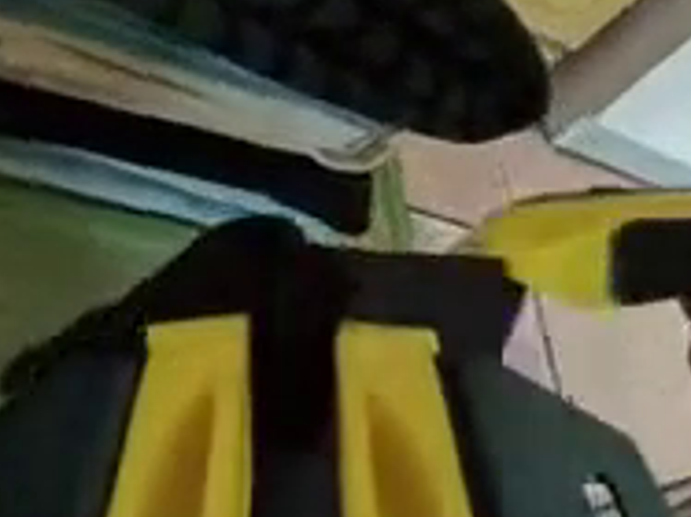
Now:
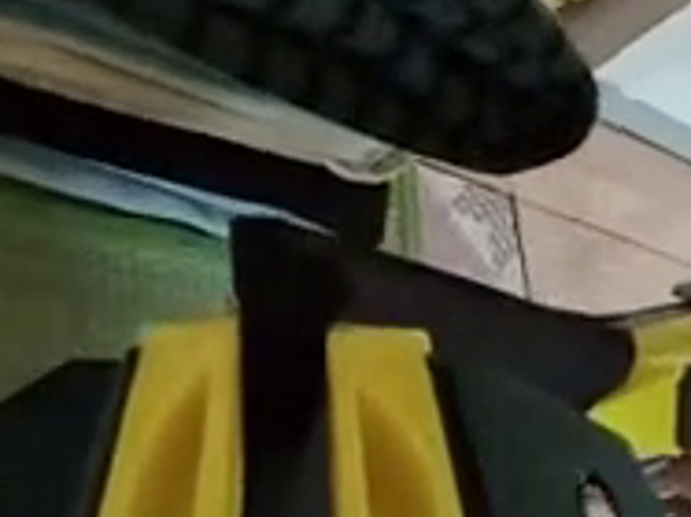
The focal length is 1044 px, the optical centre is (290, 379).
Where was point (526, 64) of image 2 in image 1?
[480, 38]
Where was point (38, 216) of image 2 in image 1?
[46, 210]
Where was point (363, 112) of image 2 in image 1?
[333, 84]
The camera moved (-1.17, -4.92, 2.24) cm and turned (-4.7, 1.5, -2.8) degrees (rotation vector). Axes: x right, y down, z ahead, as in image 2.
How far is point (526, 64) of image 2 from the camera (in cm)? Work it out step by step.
Match in image 1: (480, 38)
Lens distortion: too large to triangulate
Depth by eye ≈ 40.2 cm
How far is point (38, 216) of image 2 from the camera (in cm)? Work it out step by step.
Match in image 1: (46, 210)
Lens distortion: small
With the camera's turn undone = (46, 210) rotated by (4.7, -1.5, 2.8) degrees = (23, 107)
Parallax in y = 107 - 216 = -109 px
Pixels from centre = 107 - 379 = -272 px
Depth = (focal length · move down - pixels from centre · move ahead) / parallax = (1044 · (-4.92) - (-272) · 2.24) / (-109) = (-5136.48 - (-609.28)) / (-109) = -4527.2 / (-109) = 41.5 cm
